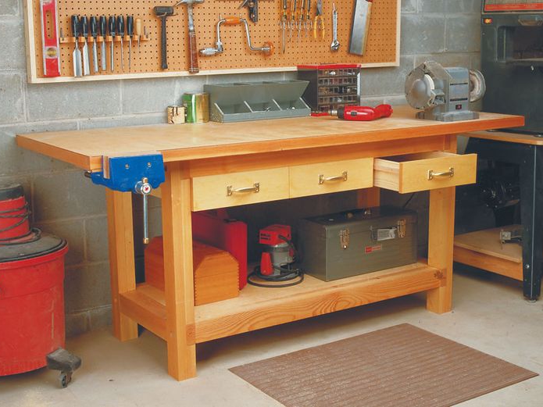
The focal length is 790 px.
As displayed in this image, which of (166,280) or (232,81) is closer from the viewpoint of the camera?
(166,280)

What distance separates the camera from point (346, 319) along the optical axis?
3619mm

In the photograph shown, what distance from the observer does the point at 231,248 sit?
333 cm

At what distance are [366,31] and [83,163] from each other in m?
2.00

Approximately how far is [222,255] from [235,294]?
171 mm

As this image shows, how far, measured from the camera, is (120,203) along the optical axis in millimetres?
3290

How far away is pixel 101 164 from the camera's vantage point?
98.5 inches

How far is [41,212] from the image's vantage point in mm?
3304

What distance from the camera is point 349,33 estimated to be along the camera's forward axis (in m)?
3.98

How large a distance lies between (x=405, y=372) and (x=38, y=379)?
1.41 meters

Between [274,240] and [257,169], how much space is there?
620mm

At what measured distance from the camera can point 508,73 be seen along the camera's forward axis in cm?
406

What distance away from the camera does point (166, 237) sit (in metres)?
2.86

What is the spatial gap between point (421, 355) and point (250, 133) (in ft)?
3.73

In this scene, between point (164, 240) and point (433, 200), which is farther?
point (433, 200)

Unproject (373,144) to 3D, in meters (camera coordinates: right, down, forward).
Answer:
(0.42, -0.24, 3.21)

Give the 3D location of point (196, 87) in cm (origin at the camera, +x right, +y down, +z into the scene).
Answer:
(-34, -53, 357)

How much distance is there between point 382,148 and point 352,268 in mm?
577

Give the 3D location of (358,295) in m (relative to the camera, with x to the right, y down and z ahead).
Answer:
(0.37, 0.40, 3.39)

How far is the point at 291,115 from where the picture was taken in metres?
3.56

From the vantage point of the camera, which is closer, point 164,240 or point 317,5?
point 164,240
